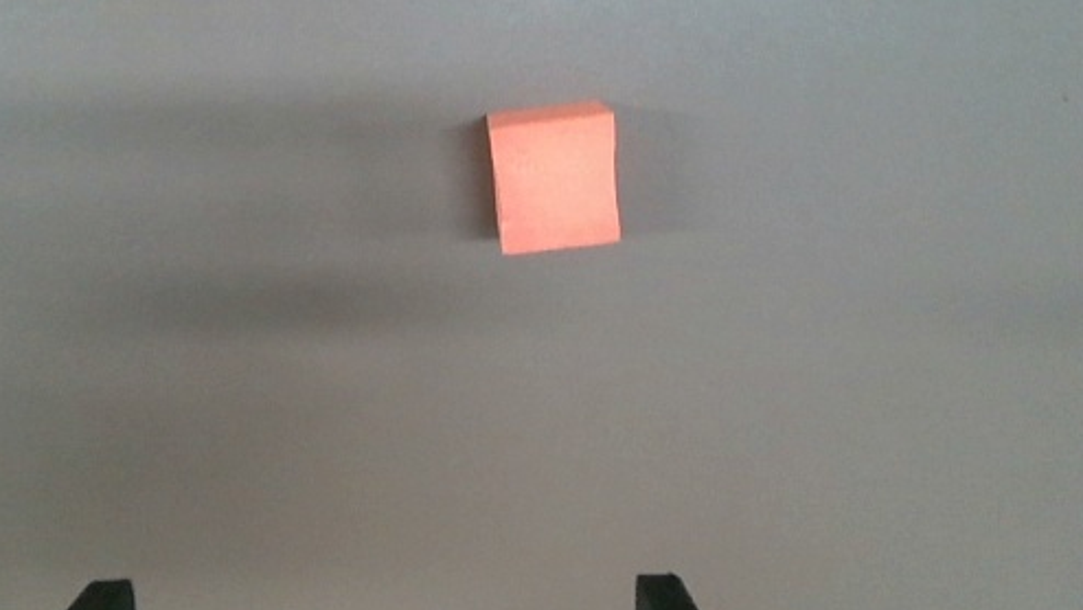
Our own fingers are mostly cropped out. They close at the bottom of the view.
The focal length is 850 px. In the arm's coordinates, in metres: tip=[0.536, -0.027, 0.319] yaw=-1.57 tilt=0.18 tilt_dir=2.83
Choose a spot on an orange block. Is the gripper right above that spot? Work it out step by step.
Orange block: at (557, 181)
Going straight down, the gripper lands at: (451, 222)
Gap right in the picture ≈ 0.053 m
Gap up in the picture ≈ 0.033 m
Picture right, in the arm's axes = (cos(yaw), sin(yaw)) = (cos(-1.57), sin(-1.57)) = (0.001, -1.000)
Picture up, in the arm's axes = (-sin(yaw), cos(yaw)) = (1.000, 0.001)
Move = gap right × picture right + gap up × picture up = 0.053 × (0.001, -1.000) + 0.033 × (1.000, 0.001) = (0.033, -0.053) m
Target = tip + move = (0.536, -0.027) + (0.033, -0.053) = (0.569, -0.080) m
Distance to move = √(0.033² + (-0.053)²) = 0.062 m
Lined up (within 0.02 m)? 0.062 ≥ 0.02, so no
